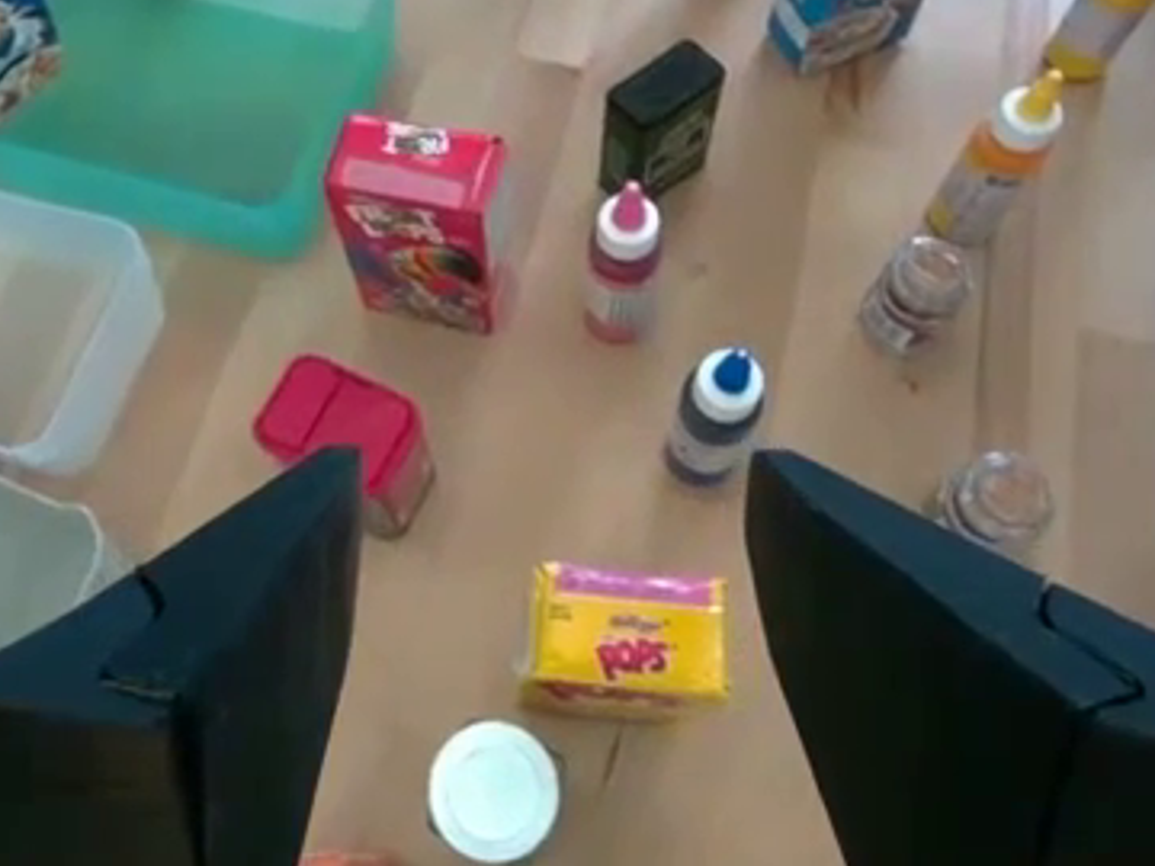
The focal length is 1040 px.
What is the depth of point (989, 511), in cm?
43.5
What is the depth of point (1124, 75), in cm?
59.5
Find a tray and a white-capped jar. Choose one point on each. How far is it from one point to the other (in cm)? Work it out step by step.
Tray: at (190, 78), depth ≈ 64.4 cm
White-capped jar: at (495, 784), depth ≈ 35.5 cm
Offset across the image ≈ 35.5 cm
Depth offset = 64.4 − 35.5 = 28.9 cm
Total distance = √(offset across the image² + depth offset²) = √(35.5² + 28.9²) = 45.8 cm
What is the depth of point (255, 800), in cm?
7.1
